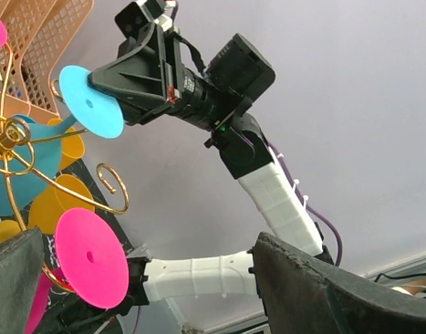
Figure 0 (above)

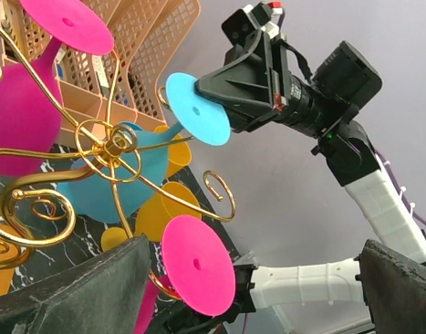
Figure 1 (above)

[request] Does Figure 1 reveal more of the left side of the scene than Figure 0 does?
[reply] yes
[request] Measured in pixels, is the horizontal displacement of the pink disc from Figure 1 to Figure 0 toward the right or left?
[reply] left
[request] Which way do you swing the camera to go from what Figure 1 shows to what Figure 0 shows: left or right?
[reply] right
